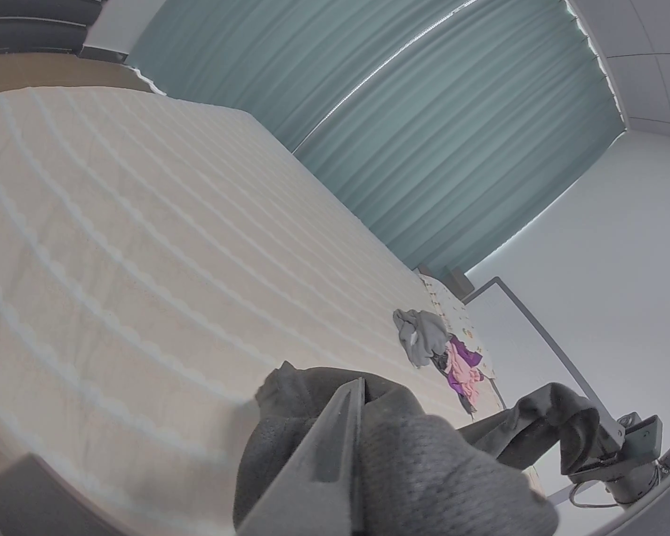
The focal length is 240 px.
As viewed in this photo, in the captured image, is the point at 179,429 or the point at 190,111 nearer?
the point at 179,429

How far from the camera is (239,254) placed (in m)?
0.46

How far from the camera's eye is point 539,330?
1106mm

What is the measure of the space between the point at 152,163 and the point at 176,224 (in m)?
0.17

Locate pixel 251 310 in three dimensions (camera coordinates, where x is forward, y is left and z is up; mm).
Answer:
(390, 137, -68)

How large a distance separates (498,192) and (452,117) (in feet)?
2.27

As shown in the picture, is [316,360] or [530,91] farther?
[530,91]

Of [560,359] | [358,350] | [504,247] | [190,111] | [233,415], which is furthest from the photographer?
[504,247]

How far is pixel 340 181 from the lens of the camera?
1682 millimetres

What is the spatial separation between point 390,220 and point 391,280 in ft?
2.75

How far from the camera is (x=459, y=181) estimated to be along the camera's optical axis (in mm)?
1599

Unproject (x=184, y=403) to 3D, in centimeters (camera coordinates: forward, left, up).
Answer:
(22.5, 16.5, -14.4)

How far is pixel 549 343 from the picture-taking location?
1008 millimetres

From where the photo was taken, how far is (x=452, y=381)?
30.53 inches

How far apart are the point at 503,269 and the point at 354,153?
1437 mm

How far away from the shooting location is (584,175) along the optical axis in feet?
4.47

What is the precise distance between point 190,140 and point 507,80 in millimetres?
1964

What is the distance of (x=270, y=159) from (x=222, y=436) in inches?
37.79

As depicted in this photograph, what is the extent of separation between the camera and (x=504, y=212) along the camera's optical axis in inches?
65.94

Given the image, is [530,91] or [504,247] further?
[504,247]

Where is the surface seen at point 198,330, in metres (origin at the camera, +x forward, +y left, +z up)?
(0.299, 0.180, -0.081)

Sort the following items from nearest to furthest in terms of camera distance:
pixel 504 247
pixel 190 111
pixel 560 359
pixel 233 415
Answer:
pixel 233 415 → pixel 190 111 → pixel 560 359 → pixel 504 247

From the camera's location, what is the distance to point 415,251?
1916 millimetres
